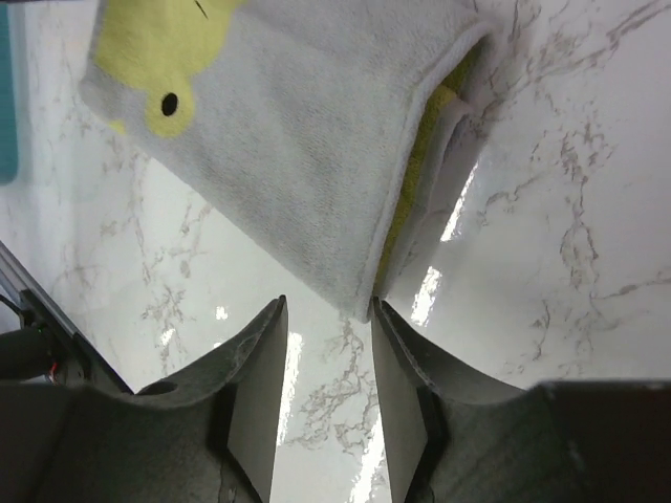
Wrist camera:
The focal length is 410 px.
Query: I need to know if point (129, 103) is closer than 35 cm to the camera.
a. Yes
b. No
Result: a
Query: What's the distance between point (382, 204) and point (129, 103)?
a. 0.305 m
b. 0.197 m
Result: b
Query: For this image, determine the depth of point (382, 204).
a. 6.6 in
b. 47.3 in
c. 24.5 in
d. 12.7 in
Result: a
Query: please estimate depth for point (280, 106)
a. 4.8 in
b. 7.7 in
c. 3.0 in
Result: b
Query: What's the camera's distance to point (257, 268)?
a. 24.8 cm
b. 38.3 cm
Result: a
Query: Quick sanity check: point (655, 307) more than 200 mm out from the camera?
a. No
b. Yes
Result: a
